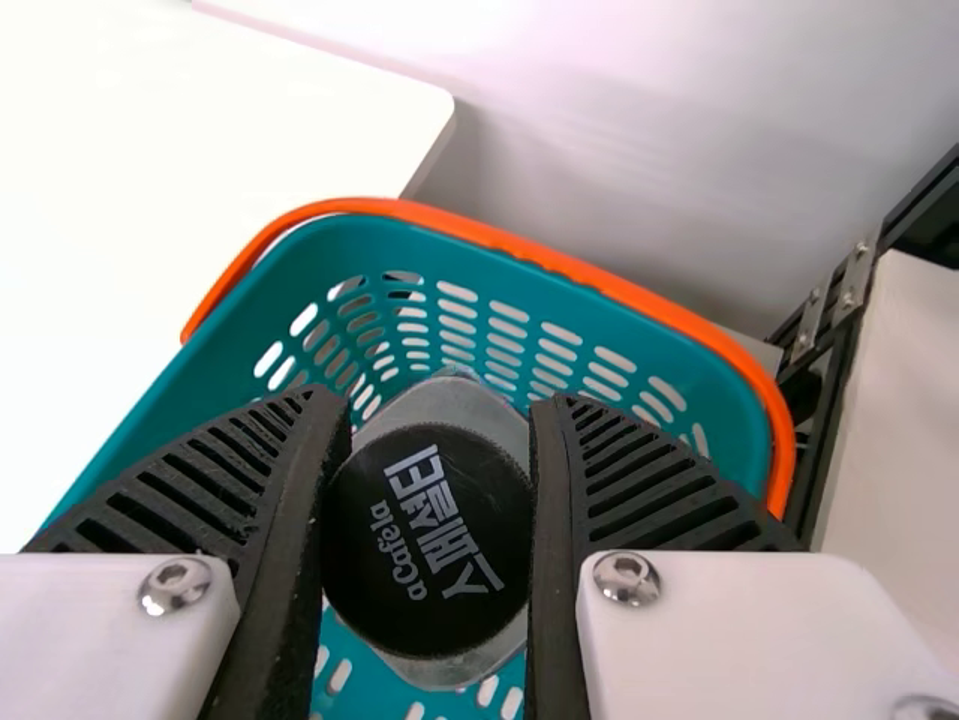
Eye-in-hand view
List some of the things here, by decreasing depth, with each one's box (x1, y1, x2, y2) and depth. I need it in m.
- black metal frame: [767, 144, 959, 546], 0.387 m
- teal plastic basket: [51, 201, 785, 720], 0.373 m

